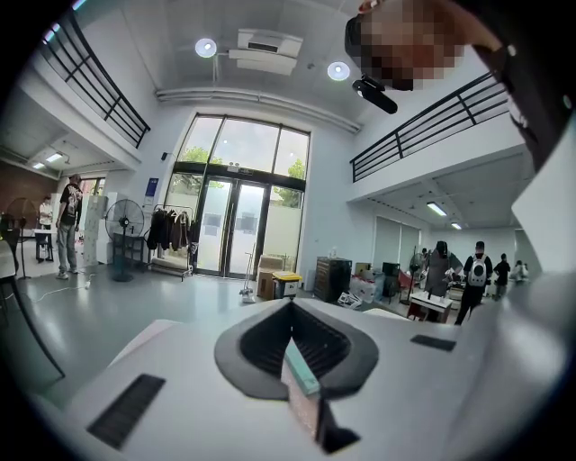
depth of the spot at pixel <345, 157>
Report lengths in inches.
144.3 inches

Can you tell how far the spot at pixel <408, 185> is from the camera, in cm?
241.3 centimeters

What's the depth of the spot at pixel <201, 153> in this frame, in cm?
296.5 centimeters

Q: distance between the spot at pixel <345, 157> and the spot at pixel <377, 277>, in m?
3.593 meters

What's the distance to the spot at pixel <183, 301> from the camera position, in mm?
1637 millimeters

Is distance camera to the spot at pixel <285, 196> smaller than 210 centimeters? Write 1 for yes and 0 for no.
0

